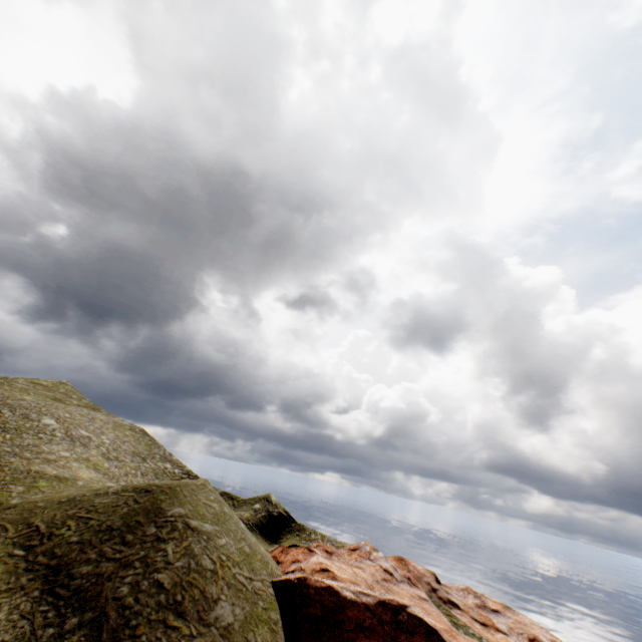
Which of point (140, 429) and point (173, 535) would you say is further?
point (140, 429)

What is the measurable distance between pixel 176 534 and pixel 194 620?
5.04 metres

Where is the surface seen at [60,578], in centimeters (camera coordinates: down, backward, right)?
(1368, -1706, -1384)

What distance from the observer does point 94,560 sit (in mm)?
18109

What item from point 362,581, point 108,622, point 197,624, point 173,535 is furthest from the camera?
point 362,581

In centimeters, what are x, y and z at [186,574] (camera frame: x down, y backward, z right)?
(1486, -1883, -791)

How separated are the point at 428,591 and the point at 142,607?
31.2 metres

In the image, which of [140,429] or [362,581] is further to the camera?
[140,429]

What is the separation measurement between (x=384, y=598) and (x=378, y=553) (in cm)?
1272

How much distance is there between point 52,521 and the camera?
20859 millimetres

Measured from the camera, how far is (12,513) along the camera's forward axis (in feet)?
72.6

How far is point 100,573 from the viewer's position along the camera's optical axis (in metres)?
17.5

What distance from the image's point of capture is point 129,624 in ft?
51.2

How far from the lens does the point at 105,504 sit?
885 inches

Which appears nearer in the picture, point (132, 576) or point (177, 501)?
point (132, 576)

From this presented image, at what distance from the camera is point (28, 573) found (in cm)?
1703

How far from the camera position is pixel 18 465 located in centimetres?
2942

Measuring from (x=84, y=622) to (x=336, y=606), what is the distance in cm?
1473

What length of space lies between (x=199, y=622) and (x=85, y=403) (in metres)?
63.6

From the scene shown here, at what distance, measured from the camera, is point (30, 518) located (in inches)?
840

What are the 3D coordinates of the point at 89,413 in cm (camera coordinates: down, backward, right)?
(1649, -5706, -4110)

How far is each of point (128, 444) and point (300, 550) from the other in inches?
1395

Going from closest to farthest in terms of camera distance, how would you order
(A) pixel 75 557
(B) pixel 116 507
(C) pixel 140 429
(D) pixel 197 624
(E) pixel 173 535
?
(D) pixel 197 624 < (A) pixel 75 557 < (E) pixel 173 535 < (B) pixel 116 507 < (C) pixel 140 429
